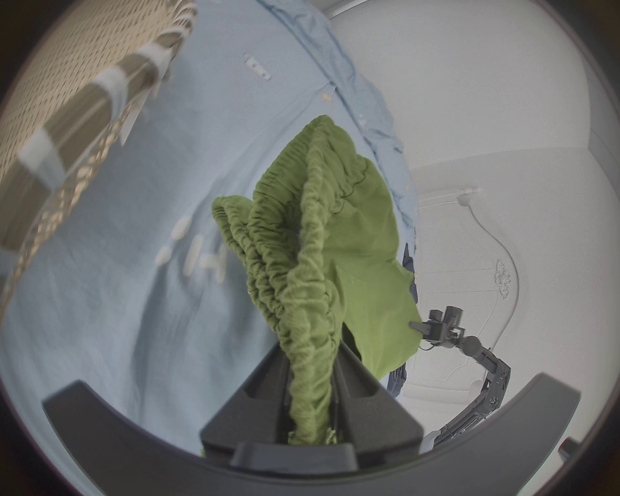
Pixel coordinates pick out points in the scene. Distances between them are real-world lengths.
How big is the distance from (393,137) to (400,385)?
975 millimetres

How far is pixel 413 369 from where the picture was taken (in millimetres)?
700

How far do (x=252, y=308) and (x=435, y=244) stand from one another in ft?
4.042

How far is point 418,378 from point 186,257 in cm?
111.7

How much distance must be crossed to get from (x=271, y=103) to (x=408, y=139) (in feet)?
5.414

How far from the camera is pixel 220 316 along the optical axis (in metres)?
0.106

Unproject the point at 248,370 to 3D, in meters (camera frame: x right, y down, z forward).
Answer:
(-0.051, 0.102, 0.116)

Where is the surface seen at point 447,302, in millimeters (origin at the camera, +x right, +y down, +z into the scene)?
(790, 309, 768)

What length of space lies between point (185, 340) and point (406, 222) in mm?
918

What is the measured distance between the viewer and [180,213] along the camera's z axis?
91 mm

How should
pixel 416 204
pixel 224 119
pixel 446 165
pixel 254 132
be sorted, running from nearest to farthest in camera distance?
pixel 224 119 < pixel 254 132 < pixel 416 204 < pixel 446 165

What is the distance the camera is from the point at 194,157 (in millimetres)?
98

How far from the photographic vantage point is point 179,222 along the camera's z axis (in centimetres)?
9.0

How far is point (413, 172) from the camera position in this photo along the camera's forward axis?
1.462m

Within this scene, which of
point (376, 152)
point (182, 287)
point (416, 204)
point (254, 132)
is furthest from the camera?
point (416, 204)

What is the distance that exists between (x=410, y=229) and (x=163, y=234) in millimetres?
1103

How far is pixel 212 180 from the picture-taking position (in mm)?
110

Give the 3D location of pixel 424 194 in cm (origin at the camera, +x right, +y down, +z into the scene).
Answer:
(95.7, -44.8, 119.1)

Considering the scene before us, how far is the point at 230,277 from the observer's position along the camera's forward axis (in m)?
0.116

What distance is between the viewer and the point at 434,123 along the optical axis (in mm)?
1010

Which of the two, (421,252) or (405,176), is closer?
(405,176)

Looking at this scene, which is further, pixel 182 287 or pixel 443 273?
pixel 443 273

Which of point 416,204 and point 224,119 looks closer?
point 224,119
